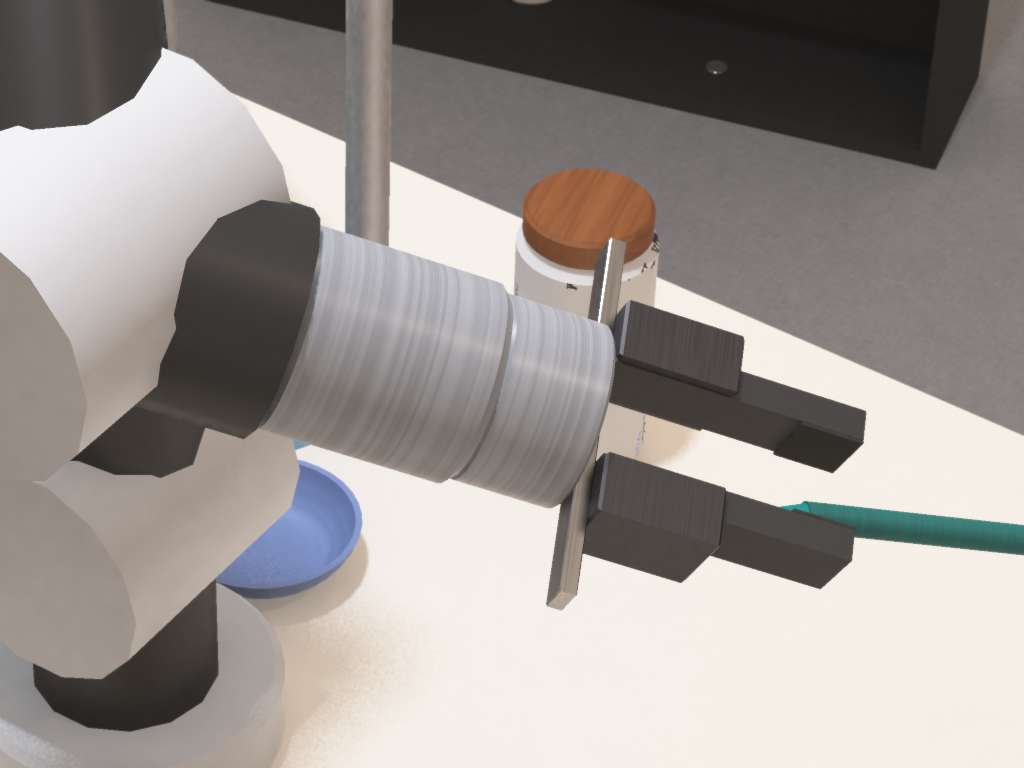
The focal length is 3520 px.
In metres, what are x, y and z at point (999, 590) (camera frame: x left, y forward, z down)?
(-0.213, 1.536, 0.090)

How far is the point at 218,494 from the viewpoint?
1347mm

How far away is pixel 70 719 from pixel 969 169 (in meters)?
2.072

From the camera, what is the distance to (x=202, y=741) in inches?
55.08

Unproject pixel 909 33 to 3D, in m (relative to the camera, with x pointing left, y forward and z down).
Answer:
(-0.393, 3.474, -0.346)

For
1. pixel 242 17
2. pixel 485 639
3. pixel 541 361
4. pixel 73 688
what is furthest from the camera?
pixel 242 17

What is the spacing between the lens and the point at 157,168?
1062mm

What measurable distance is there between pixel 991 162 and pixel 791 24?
273mm

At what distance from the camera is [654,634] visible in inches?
59.32

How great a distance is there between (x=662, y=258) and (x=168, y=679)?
1.874m

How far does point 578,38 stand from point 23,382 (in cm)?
246.2

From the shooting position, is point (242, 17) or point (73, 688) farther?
point (242, 17)

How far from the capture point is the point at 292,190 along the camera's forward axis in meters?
1.746

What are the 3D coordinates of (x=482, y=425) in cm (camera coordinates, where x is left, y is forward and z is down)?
(0.9, 109.5, 1.3)

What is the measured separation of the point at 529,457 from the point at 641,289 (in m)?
0.427

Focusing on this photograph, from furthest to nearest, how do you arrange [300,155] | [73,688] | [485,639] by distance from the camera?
[300,155] → [485,639] → [73,688]

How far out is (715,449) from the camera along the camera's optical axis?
1.603m

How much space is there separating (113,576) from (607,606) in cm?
28.3

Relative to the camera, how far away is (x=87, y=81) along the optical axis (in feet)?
3.501

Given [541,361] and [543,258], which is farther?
[543,258]

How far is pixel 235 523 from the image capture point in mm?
1359

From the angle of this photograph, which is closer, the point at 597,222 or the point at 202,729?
the point at 202,729

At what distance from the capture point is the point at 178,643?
4.543 feet
